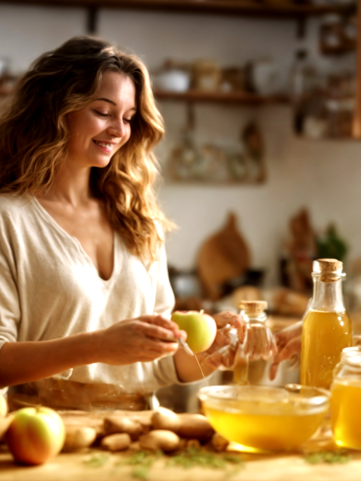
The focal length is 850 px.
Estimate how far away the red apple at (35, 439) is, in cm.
125.0
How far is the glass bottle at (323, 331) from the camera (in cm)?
152.4
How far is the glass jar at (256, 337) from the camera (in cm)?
152.4
